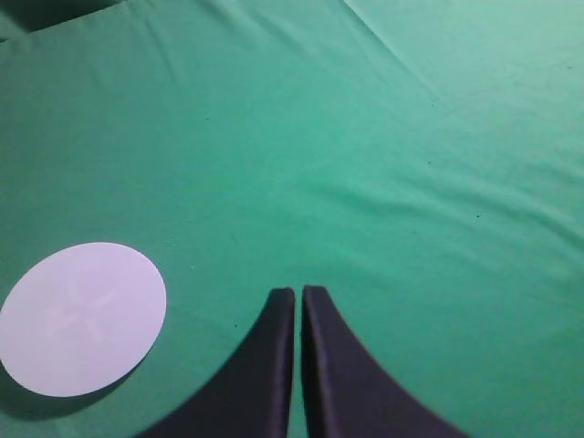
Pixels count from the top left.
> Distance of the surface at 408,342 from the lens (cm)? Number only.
31.2
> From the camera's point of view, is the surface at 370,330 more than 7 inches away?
yes
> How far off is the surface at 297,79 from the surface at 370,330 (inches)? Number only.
10.7
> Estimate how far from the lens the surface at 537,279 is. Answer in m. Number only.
0.329
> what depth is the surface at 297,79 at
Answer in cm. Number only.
47.2
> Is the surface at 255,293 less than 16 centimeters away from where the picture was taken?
no
